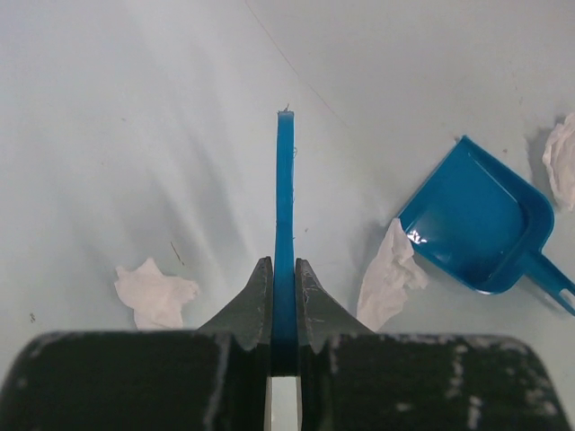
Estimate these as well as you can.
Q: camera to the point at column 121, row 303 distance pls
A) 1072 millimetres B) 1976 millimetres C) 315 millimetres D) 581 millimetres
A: C)
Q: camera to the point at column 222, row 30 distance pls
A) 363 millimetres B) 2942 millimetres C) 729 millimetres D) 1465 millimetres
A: A)
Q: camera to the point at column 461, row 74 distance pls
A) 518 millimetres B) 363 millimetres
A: B)
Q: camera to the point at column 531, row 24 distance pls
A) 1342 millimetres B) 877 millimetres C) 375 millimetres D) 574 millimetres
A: C)
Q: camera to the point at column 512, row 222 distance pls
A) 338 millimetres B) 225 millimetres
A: A)
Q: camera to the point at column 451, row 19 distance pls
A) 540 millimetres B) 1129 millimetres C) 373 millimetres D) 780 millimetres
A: C)
